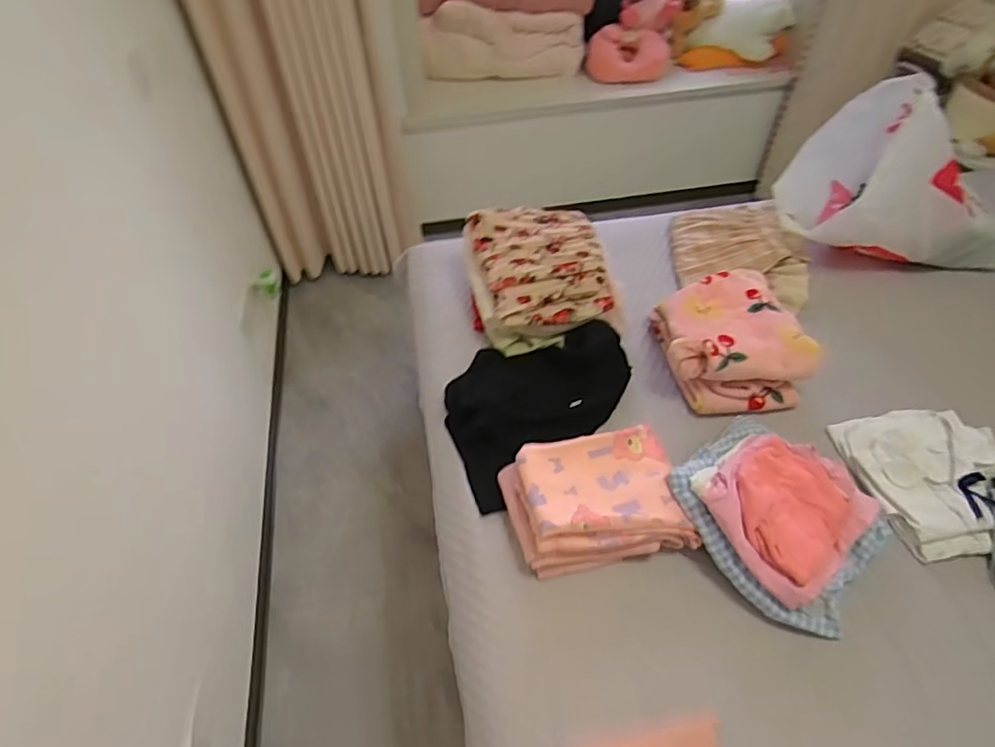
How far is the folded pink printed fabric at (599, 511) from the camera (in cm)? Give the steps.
Endpoints: (505, 503), (671, 470)
Real size: about 26.6 cm
Size in the image = sqrt((671 - 505)^2 + (503 - 470)^2) = 169 px
Focal length: about 570 px
Depth = focal length * real size / size in the image = 570 * 26.6 / 169 = 89.7 cm
